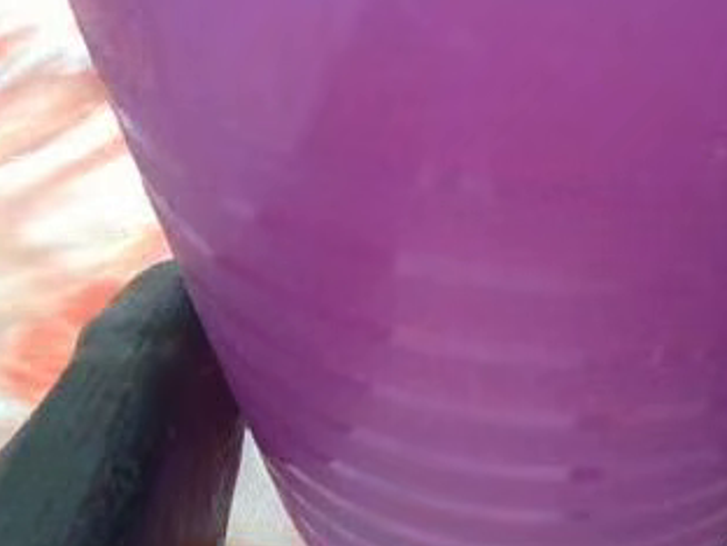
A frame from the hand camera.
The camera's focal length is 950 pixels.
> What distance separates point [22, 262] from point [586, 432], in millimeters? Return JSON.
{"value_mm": 190}
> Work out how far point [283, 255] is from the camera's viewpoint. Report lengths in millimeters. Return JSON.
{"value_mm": 60}
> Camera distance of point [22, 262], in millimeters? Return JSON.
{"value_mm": 229}
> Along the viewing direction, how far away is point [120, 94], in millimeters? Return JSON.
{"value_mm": 64}
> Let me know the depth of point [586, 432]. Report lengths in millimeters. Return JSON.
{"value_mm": 63}
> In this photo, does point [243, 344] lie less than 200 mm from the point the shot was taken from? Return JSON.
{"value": true}
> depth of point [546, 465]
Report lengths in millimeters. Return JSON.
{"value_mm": 66}
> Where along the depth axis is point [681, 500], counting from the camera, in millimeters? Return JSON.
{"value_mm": 74}
